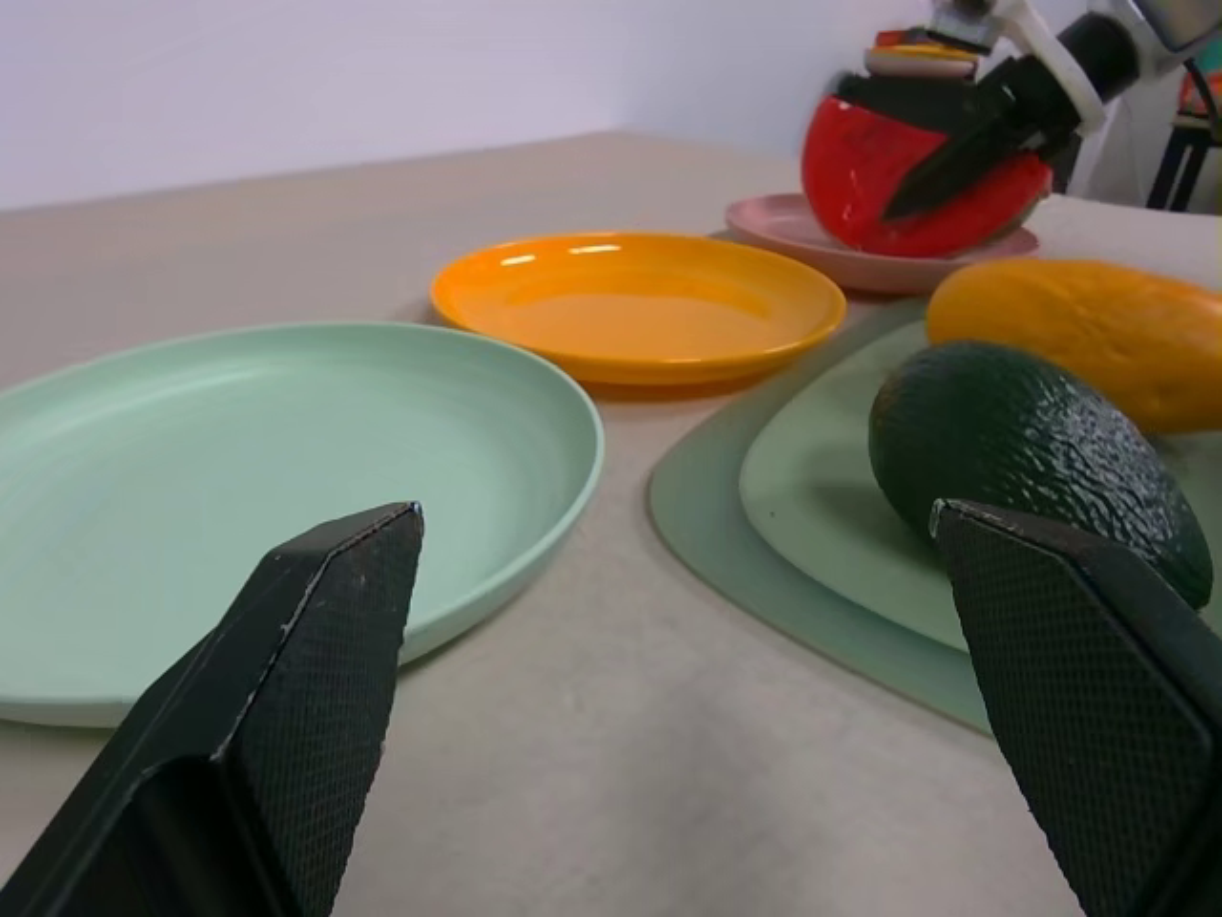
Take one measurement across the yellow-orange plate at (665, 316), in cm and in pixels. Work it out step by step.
True span ≈ 16.5 cm
Edges: (438, 316), (844, 316)
Span in the image = 844 - 438 = 406 px
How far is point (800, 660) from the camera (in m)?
0.163
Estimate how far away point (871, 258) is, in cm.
36.3
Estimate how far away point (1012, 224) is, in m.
0.373
